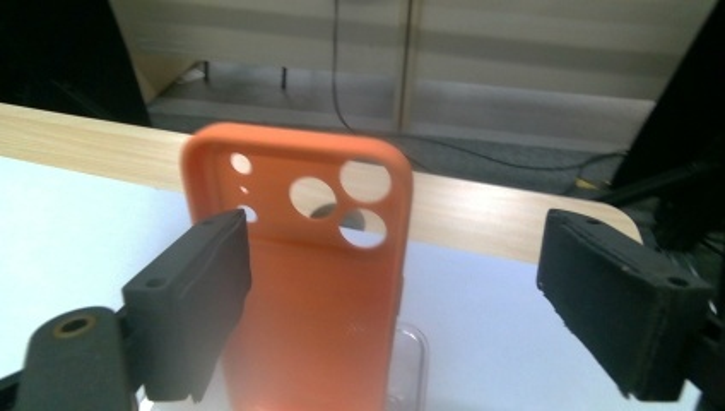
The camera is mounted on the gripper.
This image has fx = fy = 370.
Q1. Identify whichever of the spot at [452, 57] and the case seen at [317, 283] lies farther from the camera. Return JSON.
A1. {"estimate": "spot at [452, 57]"}

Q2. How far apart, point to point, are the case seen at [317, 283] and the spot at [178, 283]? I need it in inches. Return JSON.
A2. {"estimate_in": 3.2}

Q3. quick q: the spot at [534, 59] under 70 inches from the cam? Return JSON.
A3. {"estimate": true}

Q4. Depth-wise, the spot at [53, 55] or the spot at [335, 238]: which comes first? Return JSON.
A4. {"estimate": "spot at [335, 238]"}

